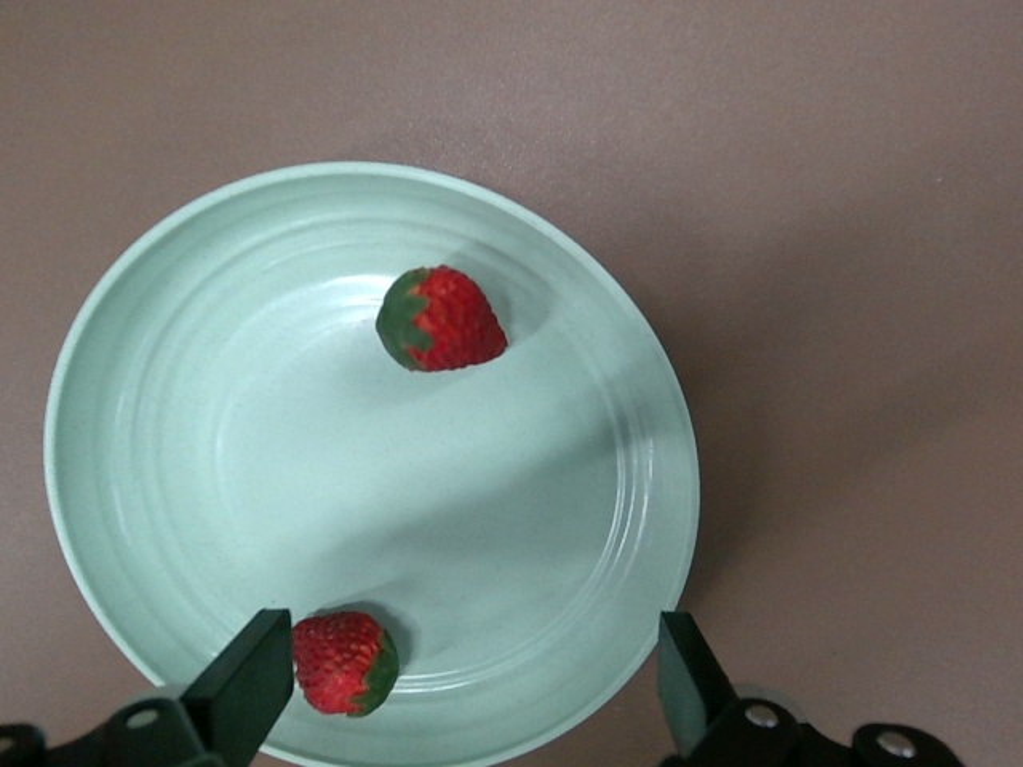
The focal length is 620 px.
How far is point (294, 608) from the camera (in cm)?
21.8
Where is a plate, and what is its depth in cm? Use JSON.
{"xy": [176, 290], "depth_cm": 18.5}
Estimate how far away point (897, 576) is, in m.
0.211
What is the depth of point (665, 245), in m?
0.190
